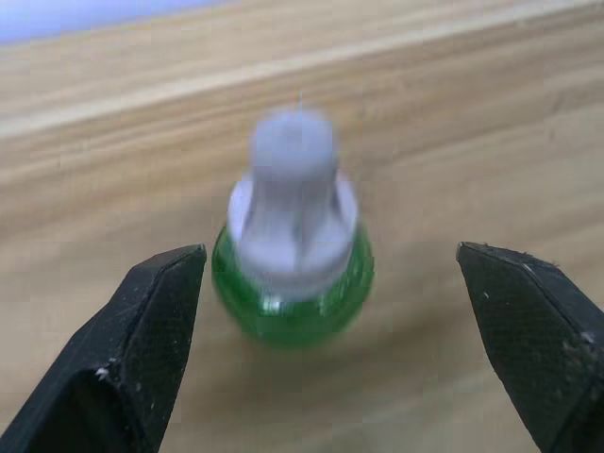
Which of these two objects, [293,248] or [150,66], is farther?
[150,66]

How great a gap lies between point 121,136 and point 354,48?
122 mm

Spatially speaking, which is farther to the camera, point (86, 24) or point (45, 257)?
point (86, 24)

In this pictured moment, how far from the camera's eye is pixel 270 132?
0.225ft

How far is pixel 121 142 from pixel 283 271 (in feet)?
0.388

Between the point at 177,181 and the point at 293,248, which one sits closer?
the point at 293,248

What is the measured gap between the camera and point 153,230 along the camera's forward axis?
0.143 meters

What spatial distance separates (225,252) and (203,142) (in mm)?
82

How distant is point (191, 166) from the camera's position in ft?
0.516

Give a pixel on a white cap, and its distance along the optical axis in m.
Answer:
(293, 252), 0.079 m

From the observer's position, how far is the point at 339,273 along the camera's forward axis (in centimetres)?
8.7

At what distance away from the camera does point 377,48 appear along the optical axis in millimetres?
192

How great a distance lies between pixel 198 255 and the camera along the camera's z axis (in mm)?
90

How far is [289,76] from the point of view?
0.182m

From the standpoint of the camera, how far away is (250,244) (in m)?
0.082

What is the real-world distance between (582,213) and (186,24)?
0.205 meters

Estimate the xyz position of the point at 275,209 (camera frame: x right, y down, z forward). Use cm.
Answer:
(-0.5, -0.3, 7.4)

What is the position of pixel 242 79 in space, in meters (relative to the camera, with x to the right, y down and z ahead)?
(-0.028, -0.070, 0.180)
